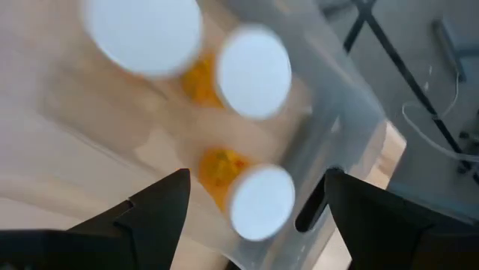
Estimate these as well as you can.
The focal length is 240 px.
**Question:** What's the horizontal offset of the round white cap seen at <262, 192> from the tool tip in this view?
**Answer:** Right by 3 millimeters.

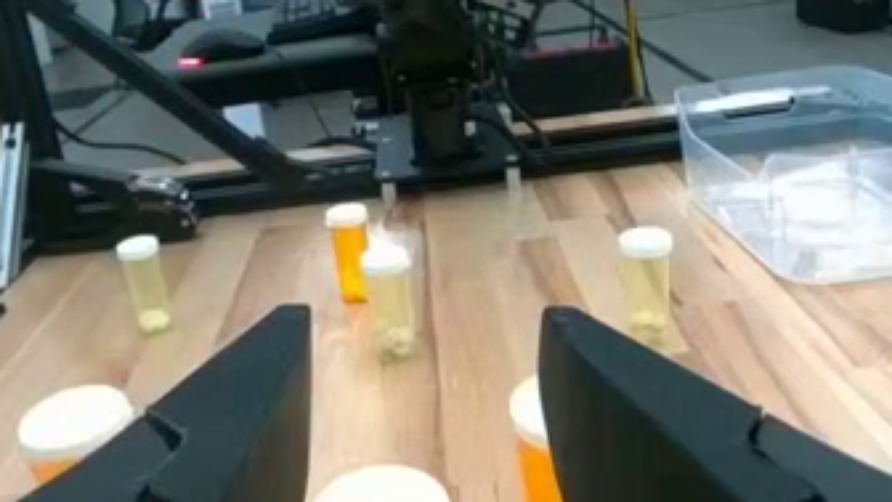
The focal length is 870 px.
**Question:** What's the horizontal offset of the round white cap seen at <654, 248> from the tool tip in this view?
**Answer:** Right by 142 millimeters.

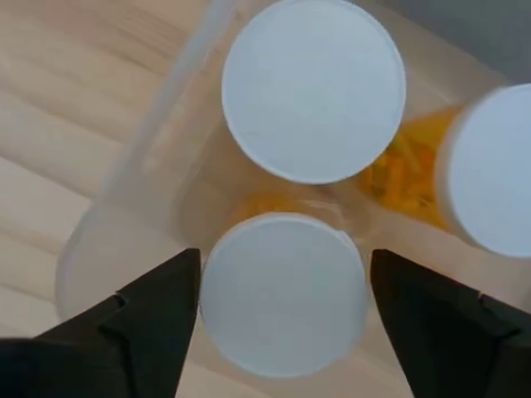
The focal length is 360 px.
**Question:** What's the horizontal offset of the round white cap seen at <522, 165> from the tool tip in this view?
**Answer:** Right by 59 millimeters.

